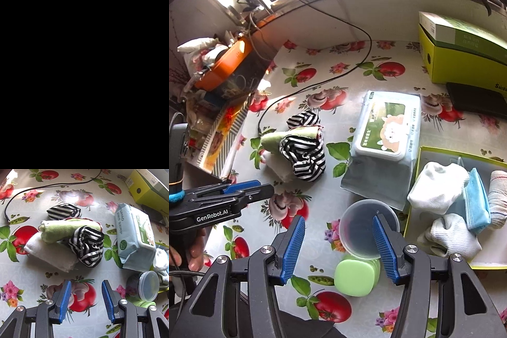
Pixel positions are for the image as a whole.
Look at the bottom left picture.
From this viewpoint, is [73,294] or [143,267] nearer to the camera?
[73,294]

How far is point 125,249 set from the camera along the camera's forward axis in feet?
0.682

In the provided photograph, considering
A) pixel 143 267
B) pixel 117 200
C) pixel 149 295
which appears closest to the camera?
pixel 149 295

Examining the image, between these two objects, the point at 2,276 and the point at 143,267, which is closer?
the point at 2,276

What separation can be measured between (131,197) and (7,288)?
0.502 metres

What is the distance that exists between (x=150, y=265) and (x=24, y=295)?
30.3 cm

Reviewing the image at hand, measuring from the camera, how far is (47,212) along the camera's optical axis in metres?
0.203

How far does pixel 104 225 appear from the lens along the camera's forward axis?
250 millimetres

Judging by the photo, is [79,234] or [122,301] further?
[79,234]

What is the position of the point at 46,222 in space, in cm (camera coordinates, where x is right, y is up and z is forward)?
(-6.0, 4.9, 14.2)

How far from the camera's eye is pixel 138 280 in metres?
0.197

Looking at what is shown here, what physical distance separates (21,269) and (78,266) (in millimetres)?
120

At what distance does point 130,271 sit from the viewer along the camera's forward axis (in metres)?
0.238

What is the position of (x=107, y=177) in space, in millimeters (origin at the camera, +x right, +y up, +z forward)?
(100, 334, 334)

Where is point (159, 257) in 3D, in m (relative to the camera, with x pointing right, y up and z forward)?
(0.206, -0.009, 0.221)

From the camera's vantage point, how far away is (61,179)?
0.260 m

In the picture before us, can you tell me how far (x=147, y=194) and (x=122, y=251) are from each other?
0.897ft

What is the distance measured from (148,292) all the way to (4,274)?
31.4 cm

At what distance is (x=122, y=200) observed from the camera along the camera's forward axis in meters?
0.308

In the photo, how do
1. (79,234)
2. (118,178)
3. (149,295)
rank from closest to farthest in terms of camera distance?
1. (79,234)
2. (149,295)
3. (118,178)

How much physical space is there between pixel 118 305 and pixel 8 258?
0.712 feet

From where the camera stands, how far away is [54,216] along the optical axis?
8.00 inches

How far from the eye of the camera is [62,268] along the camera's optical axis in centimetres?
17.9
